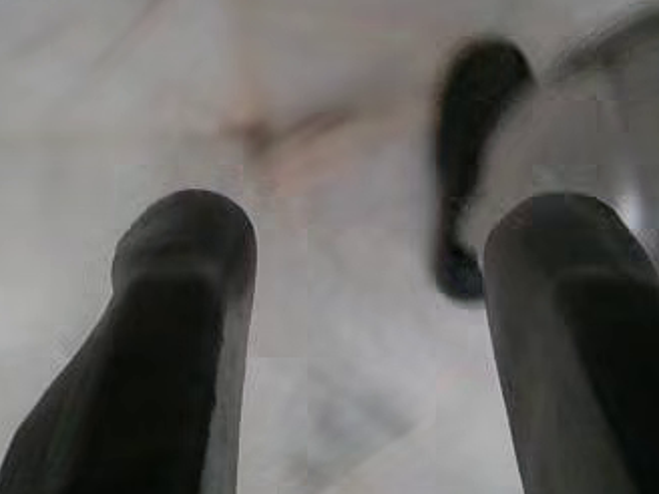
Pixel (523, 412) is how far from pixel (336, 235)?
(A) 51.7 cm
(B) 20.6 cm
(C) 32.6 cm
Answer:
A
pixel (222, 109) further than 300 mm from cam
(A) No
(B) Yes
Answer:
B
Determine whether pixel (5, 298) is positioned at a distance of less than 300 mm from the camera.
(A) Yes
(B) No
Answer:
B
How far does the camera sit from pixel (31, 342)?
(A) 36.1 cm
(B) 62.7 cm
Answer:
B
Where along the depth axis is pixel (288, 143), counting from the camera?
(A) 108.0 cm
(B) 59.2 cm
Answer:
B
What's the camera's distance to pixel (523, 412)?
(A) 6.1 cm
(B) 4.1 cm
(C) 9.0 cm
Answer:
C
